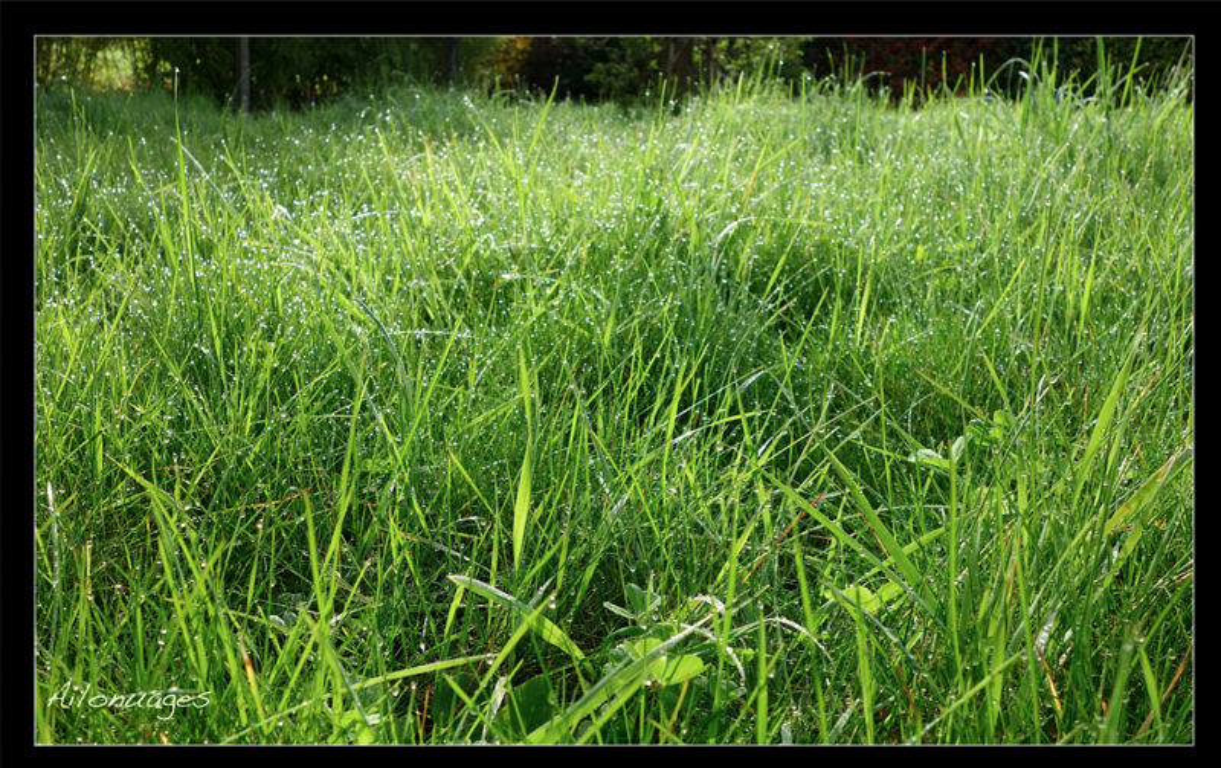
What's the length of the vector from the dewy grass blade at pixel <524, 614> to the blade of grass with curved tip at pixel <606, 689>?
7.4cm
